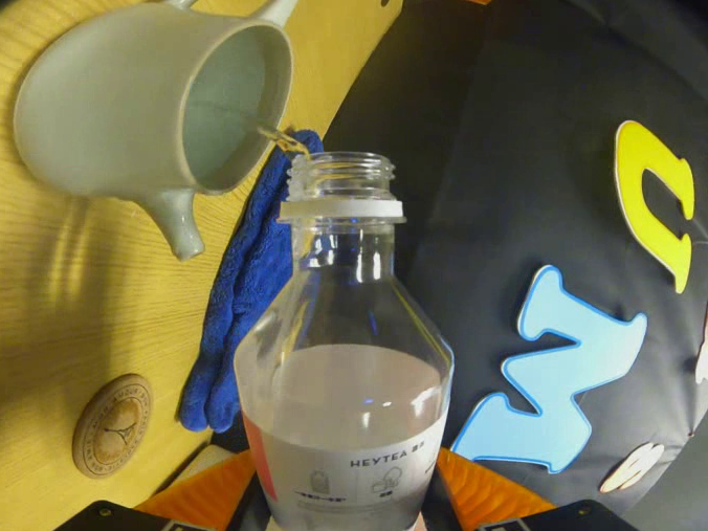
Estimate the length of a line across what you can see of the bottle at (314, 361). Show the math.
Real size ≈ 5.3 cm
Edges: (237, 350), (450, 381)
Apparent size = sqrt((450 - 237)^2 + (381 - 350)^2) = 215 px
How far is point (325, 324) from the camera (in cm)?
7.5
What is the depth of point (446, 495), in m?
0.086
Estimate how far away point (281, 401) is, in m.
0.069
